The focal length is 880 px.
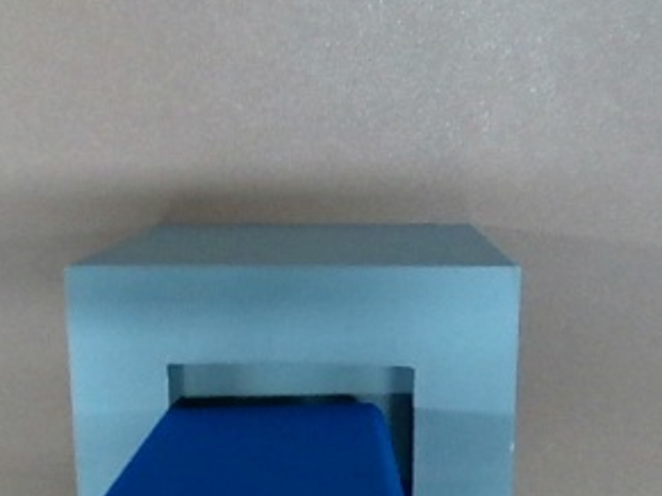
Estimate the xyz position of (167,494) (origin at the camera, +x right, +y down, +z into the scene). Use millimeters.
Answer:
(-26, 39, 136)

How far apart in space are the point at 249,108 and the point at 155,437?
0.113 m

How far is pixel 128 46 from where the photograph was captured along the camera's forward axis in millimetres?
245

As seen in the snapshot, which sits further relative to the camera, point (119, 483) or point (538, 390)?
point (538, 390)

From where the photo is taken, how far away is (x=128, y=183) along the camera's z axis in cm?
24.9

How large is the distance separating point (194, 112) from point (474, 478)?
5.05 inches

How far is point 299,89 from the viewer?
245mm

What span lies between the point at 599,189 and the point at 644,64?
36mm

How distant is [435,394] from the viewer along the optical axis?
175mm

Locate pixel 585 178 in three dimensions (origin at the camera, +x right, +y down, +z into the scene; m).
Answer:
(0.071, -0.019, 0.246)

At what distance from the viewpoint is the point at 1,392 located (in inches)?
10.15

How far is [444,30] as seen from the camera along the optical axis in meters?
0.242

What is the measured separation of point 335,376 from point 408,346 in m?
0.017

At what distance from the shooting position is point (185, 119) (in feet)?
0.809

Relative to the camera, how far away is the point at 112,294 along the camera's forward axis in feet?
0.573

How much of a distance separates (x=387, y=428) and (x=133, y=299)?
0.195ft

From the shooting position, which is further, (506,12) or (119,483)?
(506,12)

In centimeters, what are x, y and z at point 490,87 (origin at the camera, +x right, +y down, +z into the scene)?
(4.4, -4.4, 24.3)

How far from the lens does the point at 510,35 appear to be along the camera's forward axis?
0.793 feet

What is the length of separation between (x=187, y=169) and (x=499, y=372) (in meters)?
0.114

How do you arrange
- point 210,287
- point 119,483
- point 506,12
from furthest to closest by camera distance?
point 506,12 → point 210,287 → point 119,483

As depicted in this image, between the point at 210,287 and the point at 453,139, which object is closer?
the point at 210,287

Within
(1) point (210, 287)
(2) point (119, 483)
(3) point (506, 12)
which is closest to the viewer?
(2) point (119, 483)
